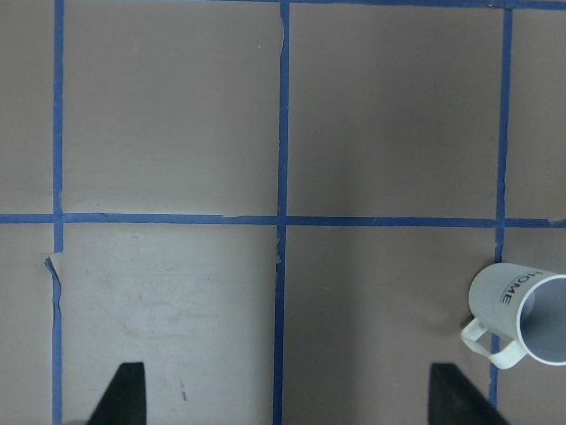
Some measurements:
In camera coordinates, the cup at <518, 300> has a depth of forty-two centimetres.
